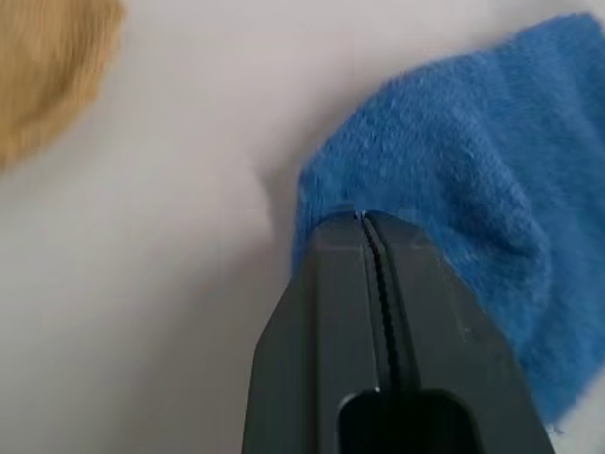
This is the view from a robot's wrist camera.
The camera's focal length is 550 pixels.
how far is the spot at 46,225 from the spot at 211,197 in real life
1.1 in

So how far away from us is the spot at 303,131 in this picture?
4.4 in

Can you measure the spot at 552,382 to the spot at 305,45?
3.4 in

What's the z-distance of the spot at 126,214 from the camera?
3.6 in

Less than 2 in from the camera: is that where the spot at 236,39 is?
No

